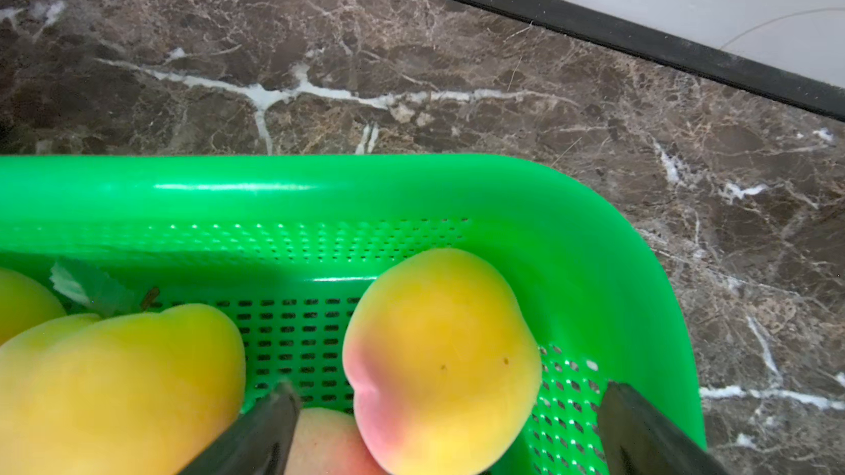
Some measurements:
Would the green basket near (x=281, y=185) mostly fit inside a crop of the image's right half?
no
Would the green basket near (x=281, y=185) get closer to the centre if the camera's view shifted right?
no
